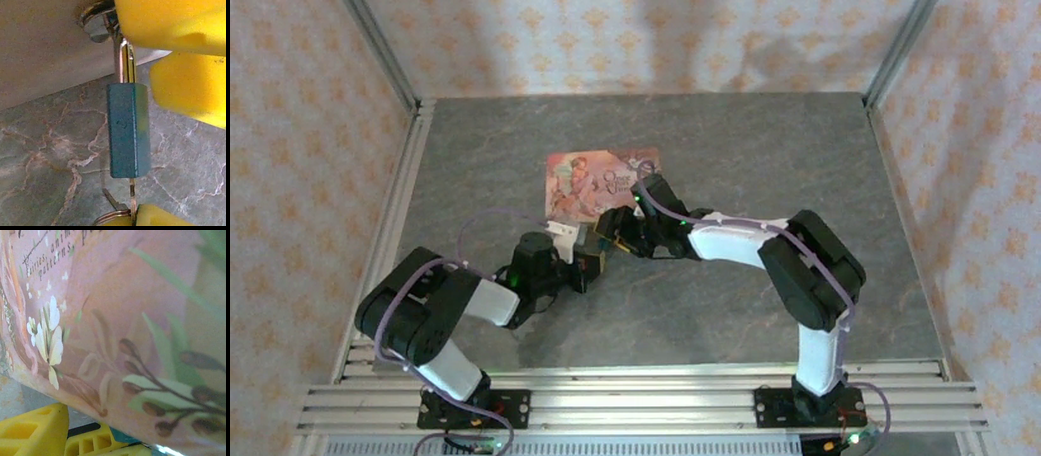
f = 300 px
Relative to the camera, is point x=128, y=194 farther off than the blue padlock @ x=128, y=129? (yes/no)
Yes

Can you estimate how far the metal hasp @ x=98, y=18 is from point x=156, y=120 in cm? Number only.
8.6

point x=156, y=120 or the metal hasp @ x=98, y=18 nearer to camera
metal hasp @ x=98, y=18

Quick one: depth of point x=191, y=58 in cm? Number only.
10.1

